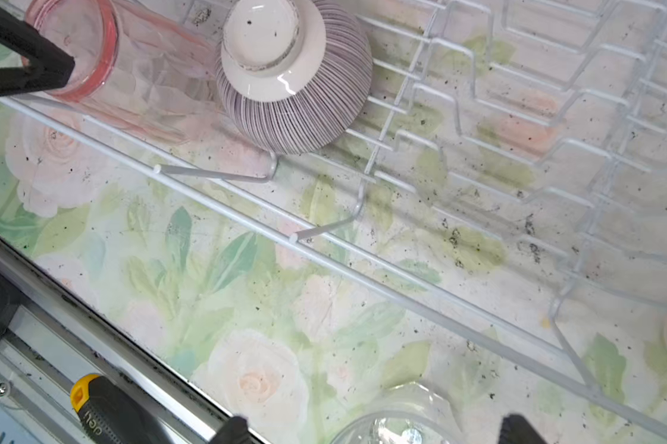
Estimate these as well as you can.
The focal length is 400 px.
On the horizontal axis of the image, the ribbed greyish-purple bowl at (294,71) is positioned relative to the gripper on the left.
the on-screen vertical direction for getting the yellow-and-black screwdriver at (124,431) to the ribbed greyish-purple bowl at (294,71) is up
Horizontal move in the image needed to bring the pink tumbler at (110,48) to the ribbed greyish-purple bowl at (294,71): right.
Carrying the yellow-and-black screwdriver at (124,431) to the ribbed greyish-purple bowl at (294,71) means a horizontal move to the right in the frame.
